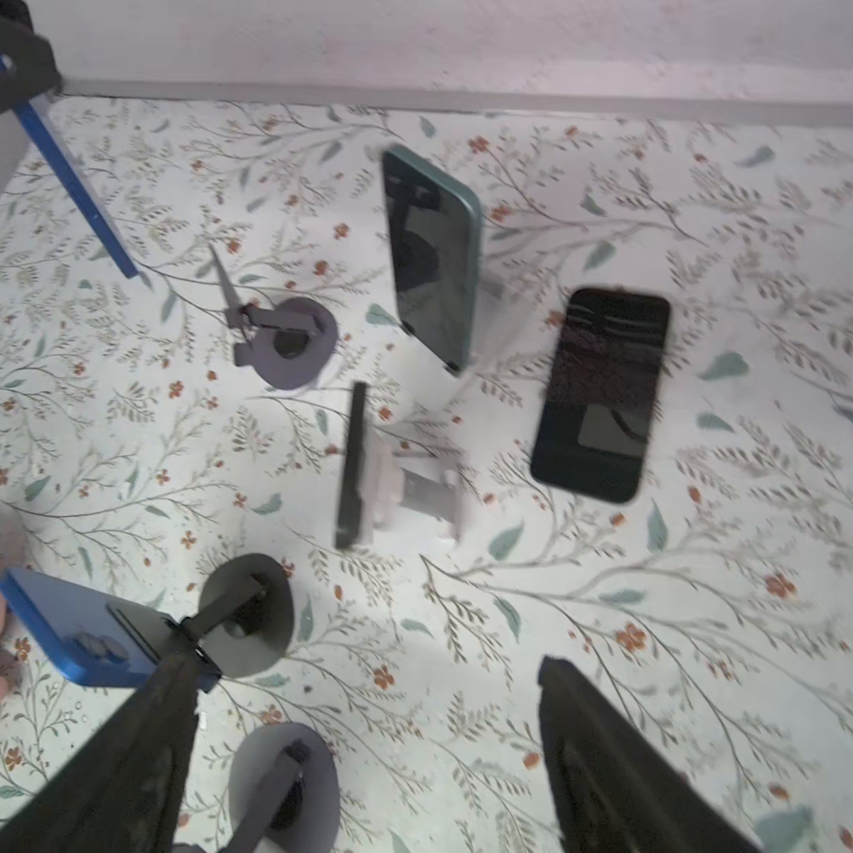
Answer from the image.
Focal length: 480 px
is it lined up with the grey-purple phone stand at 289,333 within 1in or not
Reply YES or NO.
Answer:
NO
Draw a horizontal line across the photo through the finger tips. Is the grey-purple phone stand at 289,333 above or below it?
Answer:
above
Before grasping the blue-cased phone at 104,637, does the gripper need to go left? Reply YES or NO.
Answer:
YES
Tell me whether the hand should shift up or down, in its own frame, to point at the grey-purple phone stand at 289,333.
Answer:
down
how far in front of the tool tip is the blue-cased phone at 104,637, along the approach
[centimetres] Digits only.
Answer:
9.9
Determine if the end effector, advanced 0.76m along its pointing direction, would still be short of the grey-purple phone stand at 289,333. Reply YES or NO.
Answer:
NO
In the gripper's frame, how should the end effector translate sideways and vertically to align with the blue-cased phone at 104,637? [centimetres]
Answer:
left 12.5 / down 10.6
